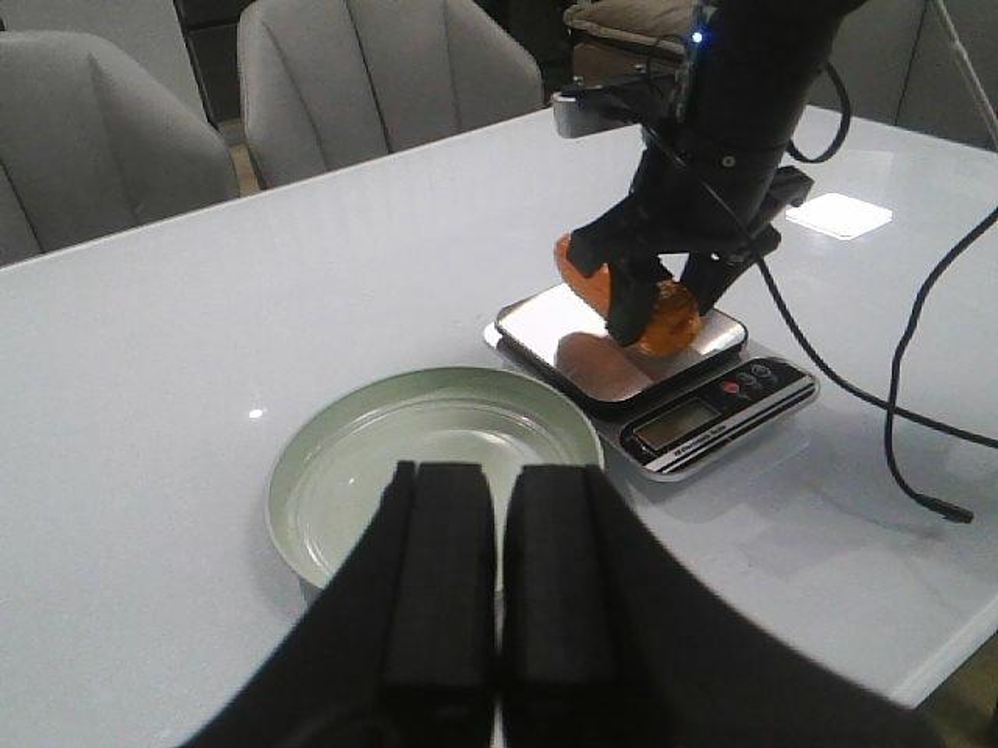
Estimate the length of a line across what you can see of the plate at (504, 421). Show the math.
Real size ≈ 19.4 cm
Edge pixels: (268, 509), (581, 413)
Apparent size = √((581 − 268)² + (509 − 413)²) = 327 px
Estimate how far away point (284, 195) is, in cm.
88.1
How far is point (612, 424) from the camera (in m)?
0.475
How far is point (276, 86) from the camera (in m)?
1.106
